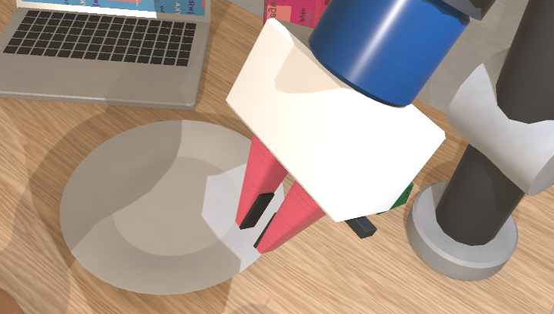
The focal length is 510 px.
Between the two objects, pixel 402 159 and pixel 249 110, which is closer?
pixel 402 159

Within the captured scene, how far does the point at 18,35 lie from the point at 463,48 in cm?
163.5

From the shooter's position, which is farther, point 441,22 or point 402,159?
point 402,159

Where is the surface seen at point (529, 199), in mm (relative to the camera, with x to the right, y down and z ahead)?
(328, 56, 648)

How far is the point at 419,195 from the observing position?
598 mm

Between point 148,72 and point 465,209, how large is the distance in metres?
0.478

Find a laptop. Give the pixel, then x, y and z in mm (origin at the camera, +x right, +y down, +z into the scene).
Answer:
(101, 45), at (-264, -168, 782)

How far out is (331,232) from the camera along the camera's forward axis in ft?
1.949

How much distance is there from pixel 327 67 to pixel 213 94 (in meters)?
0.510

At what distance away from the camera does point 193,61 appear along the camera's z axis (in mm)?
772

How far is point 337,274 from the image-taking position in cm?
55.7

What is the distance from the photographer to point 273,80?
0.276 metres

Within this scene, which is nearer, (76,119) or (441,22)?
(441,22)

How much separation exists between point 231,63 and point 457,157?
36.4 centimetres

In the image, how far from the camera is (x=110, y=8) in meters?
0.834

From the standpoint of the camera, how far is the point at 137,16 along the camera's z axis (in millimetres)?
840

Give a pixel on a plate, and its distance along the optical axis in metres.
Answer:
[163,208], 0.597 metres

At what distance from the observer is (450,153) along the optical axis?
27.38 inches

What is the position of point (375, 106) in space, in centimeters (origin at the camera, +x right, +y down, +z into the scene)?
(4.7, -2.4, 24.1)
